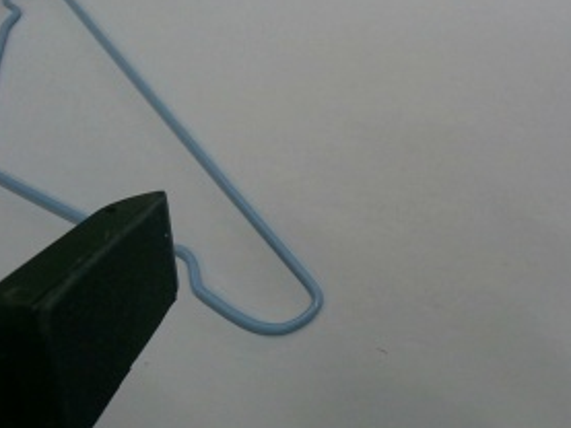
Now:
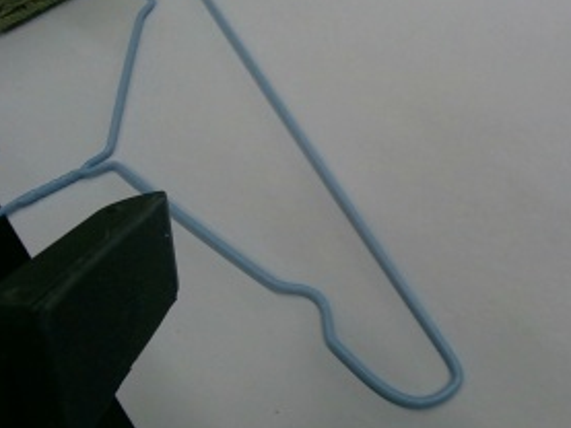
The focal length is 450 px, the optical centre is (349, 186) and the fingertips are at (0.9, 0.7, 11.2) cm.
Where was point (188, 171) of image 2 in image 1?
[60, 167]
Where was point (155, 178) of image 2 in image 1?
[26, 176]
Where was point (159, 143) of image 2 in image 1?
[27, 141]
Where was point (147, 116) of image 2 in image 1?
[14, 118]
